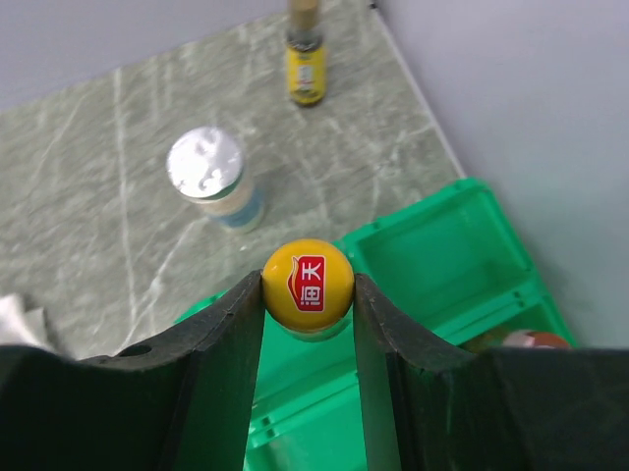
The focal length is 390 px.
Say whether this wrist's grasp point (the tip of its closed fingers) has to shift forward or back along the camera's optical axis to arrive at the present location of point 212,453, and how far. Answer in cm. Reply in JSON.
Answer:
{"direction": "back", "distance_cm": 6.9}

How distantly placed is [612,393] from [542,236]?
0.43 meters

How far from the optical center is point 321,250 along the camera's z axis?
0.454 feet

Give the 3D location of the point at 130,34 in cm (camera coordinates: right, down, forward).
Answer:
(-21.9, -22.8, 43.7)

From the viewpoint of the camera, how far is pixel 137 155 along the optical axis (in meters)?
0.45

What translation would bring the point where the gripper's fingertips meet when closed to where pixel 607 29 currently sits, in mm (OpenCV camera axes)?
(200, -158, 111)

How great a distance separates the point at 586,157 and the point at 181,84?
0.43 meters

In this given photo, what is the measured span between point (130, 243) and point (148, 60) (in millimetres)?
231

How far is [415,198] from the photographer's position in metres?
0.45

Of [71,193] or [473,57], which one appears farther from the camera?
[71,193]

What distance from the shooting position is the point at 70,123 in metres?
0.46

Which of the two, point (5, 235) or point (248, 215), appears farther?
point (5, 235)

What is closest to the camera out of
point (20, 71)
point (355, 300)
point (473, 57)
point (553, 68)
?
point (355, 300)

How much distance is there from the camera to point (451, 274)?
427 millimetres

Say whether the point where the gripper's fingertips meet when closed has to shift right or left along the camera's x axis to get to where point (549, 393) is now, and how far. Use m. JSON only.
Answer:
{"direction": "right", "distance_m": 0.024}

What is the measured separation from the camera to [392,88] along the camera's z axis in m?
0.47

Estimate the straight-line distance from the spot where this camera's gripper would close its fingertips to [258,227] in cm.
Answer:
29.6

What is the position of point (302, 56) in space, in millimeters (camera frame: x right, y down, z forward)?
(-19, -172, 373)

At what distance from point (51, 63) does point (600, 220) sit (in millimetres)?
583

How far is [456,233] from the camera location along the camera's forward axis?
0.44 m

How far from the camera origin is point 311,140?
458 mm

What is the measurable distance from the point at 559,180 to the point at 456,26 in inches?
7.60

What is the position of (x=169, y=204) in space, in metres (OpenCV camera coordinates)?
(-0.174, -0.033, 0.438)

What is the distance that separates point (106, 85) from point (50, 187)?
14.0 cm

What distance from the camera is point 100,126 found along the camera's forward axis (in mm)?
455

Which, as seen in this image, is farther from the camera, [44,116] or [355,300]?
[44,116]

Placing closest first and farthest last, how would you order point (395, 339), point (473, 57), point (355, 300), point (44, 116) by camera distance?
point (395, 339), point (355, 300), point (473, 57), point (44, 116)
